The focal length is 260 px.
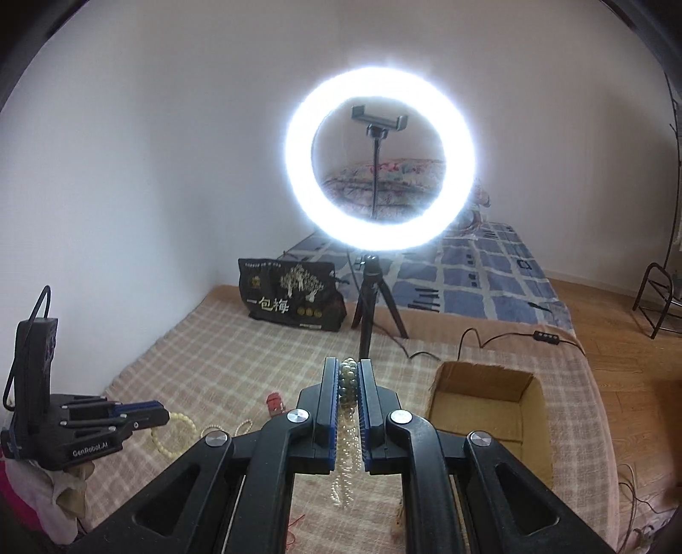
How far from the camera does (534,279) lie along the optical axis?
2.370ft

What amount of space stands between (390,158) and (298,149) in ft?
4.083

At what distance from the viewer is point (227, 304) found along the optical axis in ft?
2.178

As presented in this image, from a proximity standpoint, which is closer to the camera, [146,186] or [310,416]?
[310,416]

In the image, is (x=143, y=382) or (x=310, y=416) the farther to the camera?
(x=143, y=382)

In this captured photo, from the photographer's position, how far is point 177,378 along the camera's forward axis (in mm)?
429

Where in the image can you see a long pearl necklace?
(348, 448)

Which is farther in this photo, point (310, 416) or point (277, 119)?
point (277, 119)

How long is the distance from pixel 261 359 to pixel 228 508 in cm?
45.7

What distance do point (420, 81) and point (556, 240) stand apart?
159.2cm

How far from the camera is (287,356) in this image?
49.0 centimetres

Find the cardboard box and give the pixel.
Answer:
(537,426)

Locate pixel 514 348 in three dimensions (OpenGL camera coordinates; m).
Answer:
(0.349, -0.106, -0.446)

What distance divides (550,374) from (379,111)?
1.728ft

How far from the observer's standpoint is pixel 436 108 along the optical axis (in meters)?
0.233

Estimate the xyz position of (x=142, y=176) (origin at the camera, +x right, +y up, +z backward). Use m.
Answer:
(-0.455, 0.272, -0.420)

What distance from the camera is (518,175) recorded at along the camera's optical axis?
3.751ft

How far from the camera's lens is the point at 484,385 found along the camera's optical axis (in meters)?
0.353

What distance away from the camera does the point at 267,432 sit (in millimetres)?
69
